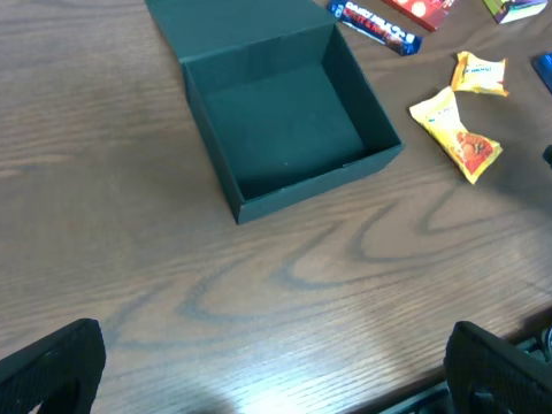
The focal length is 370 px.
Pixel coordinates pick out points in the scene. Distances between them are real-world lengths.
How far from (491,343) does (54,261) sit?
17.42 inches

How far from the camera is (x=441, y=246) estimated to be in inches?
18.68

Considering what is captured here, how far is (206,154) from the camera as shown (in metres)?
0.470

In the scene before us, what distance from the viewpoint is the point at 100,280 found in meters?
0.411

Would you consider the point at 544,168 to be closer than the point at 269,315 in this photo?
No

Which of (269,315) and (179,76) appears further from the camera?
(179,76)

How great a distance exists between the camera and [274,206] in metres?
0.427

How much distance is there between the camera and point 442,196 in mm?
495

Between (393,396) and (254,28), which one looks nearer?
(393,396)

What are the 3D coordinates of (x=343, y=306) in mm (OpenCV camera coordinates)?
(78, 116, 437)

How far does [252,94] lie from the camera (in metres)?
0.501

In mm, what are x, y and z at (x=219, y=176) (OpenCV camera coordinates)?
(-70, -37, 456)

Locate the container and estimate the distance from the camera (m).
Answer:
[292, 115], 0.499 m

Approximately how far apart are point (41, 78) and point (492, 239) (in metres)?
0.618

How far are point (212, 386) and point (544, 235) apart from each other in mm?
465

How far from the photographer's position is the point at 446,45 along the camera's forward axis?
0.572 meters

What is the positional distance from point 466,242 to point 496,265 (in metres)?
0.047

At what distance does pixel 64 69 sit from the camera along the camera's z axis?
479 millimetres
